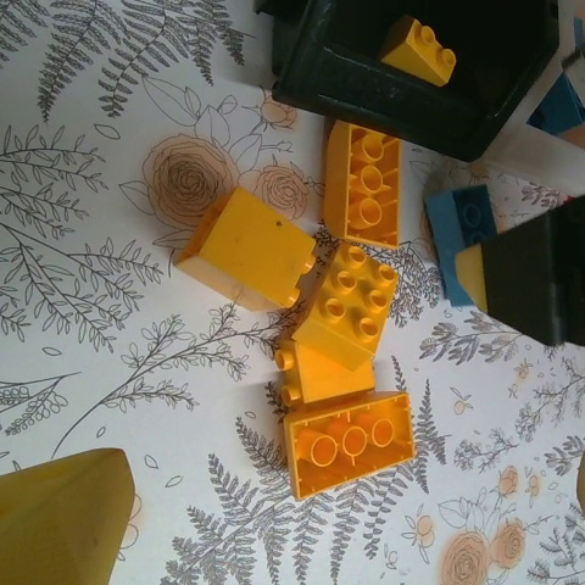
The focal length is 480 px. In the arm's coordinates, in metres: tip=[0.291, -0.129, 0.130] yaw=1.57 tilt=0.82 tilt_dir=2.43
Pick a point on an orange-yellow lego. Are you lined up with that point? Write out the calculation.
Orange-yellow lego: pixel (363, 157)
Where the gripper would land if lowered straight down: (184, 413)
Offset right in the picture ≈ 0.074 m
Offset up in the picture ≈ 0.115 m
Picture right, in the arm's axes = (cos(yaw), sin(yaw)) = (cos(1.57), sin(1.57)) = (0.001, 1.000)
Picture up, in the arm's axes = (-sin(yaw), cos(yaw)) = (-1.000, 0.001)
Move = offset right * picture right + offset up * picture up = 0.074 * (0.001, 1.000) + 0.115 * (-1.000, 0.001) = (-0.115, 0.074) m
Goal = tip + move = (0.291, -0.129) + (-0.115, 0.074) = (0.176, -0.055) m
Distance to move = sqrt((-0.115)^2 + 0.074^2) = 0.137 m
Lined up (within 0.02 m)? 0.137 >= 0.02, so no
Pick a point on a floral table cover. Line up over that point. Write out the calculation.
Floral table cover: pixel (106, 116)
Where the gripper would land if lowered straight down: (184, 413)
Offset right in the picture ≈ -0.035 m
Offset up in the picture ≈ 0.114 m
Picture right, in the arm's axes = (cos(yaw), sin(yaw)) = (cos(1.57), sin(1.57)) = (0.001, 1.000)
Picture up, in the arm's axes = (-sin(yaw), cos(yaw)) = (-1.000, 0.001)
Move = offset right * picture right + offset up * picture up = -0.035 * (0.001, 1.000) + 0.114 * (-1.000, 0.001) = (-0.114, -0.035) m
Goal = tip + move = (0.291, -0.129) + (-0.114, -0.035) = (0.177, -0.164) m
Distance to move = sqrt((-0.114)^2 + (-0.035)^2) = 0.119 m
Lined up to begin with (within 0.02 m)? 0.119 >= 0.02, so no
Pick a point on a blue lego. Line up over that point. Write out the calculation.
Blue lego: pixel (461, 218)
Where the gripper would land if lowered straight down: (184, 413)
Offset right in the picture ≈ 0.138 m
Offset up in the picture ≈ 0.095 m
Picture right, in the arm's axes = (cos(yaw), sin(yaw)) = (cos(1.57), sin(1.57)) = (0.001, 1.000)
Picture up, in the arm's axes = (-sin(yaw), cos(yaw)) = (-1.000, 0.001)
Move = offset right * picture right + offset up * picture up = 0.138 * (0.001, 1.000) + 0.095 * (-1.000, 0.001) = (-0.095, 0.138) m
Goal = tip + move = (0.291, -0.129) + (-0.095, 0.138) = (0.196, 0.009) m
Distance to move = sqrt((-0.095)^2 + 0.138^2) = 0.168 m
Lined up to begin with (within 0.02 m)? 0.168 >= 0.02, so no
